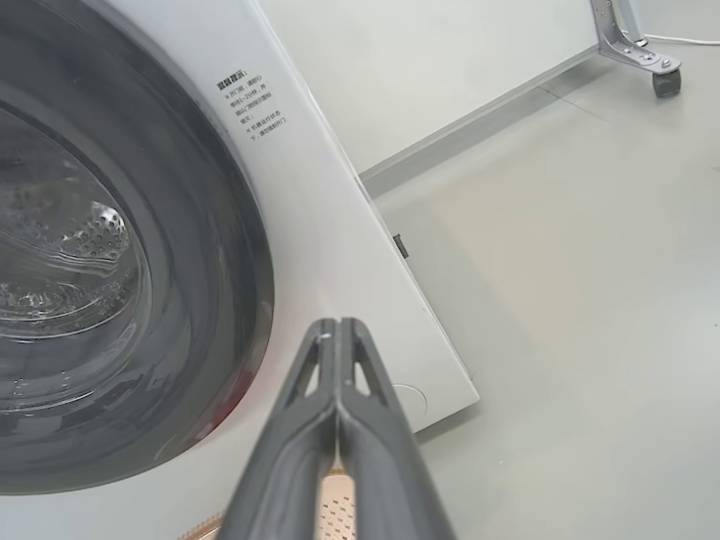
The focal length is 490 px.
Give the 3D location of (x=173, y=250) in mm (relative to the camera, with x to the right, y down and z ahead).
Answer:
(-147, -15, 391)

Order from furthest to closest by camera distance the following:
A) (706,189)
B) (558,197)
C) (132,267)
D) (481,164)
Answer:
(481,164) → (558,197) → (706,189) → (132,267)

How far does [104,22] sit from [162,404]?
1.009 ft

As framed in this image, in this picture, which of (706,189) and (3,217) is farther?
(706,189)

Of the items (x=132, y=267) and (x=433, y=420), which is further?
(x=433, y=420)

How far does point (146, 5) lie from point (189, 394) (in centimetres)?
30.4

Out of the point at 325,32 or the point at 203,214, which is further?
the point at 325,32

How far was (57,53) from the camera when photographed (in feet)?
1.018

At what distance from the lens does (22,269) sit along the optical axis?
1.441 ft

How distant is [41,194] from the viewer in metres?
0.401

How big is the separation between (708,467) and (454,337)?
35.6 centimetres

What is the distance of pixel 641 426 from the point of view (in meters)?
0.506

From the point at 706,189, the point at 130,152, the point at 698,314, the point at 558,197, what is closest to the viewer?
the point at 130,152

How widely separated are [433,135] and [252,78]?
28.47 inches

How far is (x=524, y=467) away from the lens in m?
0.533

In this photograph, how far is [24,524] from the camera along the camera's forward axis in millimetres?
545

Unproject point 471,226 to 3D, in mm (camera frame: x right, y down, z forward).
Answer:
(205, -78, 925)

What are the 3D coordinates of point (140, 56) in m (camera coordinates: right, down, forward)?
(-0.138, -0.134, 0.323)

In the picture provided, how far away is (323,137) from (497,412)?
40.2 centimetres

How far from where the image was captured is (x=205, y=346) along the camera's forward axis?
426mm

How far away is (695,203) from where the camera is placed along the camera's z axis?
2.298 ft

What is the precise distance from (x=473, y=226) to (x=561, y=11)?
446 millimetres

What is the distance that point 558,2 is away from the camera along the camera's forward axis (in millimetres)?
969
